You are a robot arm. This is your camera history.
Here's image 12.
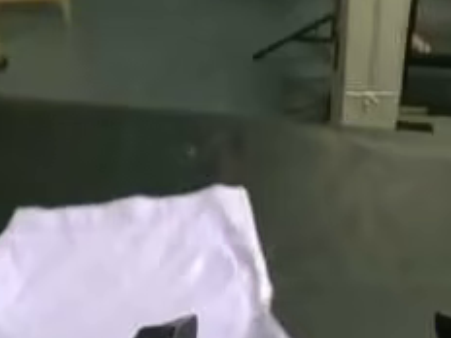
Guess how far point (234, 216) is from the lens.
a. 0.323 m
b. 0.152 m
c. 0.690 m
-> a
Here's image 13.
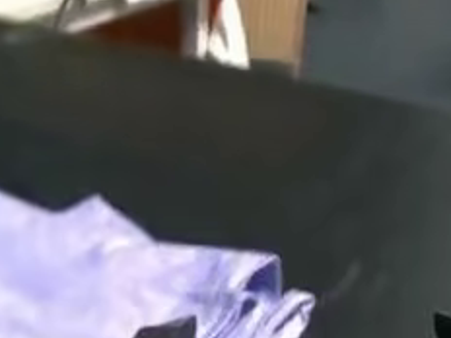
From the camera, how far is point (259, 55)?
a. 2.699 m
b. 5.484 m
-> a
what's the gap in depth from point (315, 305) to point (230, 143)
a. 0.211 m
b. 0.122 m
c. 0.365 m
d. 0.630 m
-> a
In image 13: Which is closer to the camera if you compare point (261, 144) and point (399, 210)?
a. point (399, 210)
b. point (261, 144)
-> a
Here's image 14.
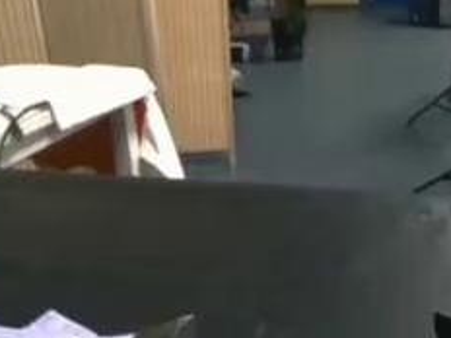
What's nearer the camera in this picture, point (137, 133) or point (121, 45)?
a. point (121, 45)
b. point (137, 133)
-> b
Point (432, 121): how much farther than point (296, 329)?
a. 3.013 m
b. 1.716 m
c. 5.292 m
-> a
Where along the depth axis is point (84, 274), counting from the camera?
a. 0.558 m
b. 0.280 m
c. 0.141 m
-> a
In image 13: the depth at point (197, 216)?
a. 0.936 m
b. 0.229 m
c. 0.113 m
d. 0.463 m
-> d
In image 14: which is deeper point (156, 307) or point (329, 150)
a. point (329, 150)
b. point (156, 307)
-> a
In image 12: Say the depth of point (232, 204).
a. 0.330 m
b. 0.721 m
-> a
